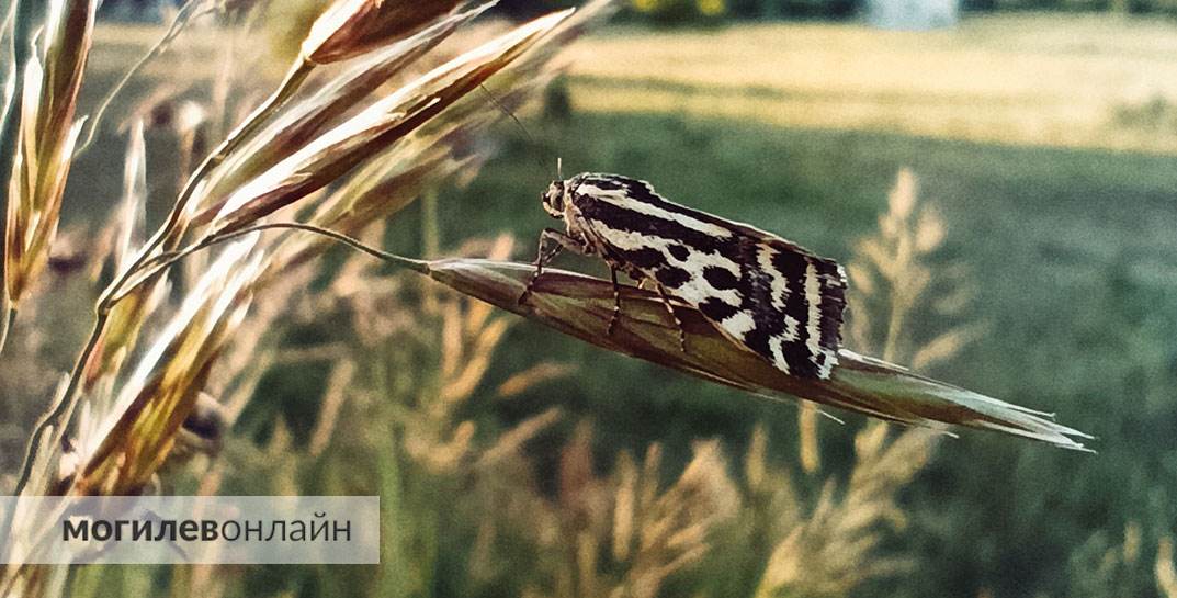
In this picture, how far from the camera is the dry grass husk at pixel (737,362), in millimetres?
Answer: 42 millimetres.
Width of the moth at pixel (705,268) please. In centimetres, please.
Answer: 0.5 centimetres.
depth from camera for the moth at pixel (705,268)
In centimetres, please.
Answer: 4.4 centimetres.
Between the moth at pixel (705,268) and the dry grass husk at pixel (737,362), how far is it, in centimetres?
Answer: 0.4 centimetres.
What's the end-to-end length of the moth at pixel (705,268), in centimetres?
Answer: 1.2 centimetres.
